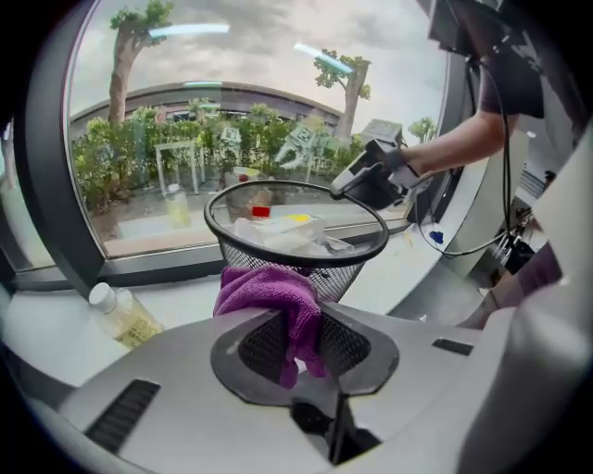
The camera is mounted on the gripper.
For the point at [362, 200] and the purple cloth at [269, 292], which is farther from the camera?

the point at [362, 200]

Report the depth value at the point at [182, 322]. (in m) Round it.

0.25 m

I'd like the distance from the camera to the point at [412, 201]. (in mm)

800 mm

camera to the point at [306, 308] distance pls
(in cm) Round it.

9 cm

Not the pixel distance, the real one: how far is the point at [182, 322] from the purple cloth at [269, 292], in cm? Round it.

36 cm

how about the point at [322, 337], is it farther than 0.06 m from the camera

yep

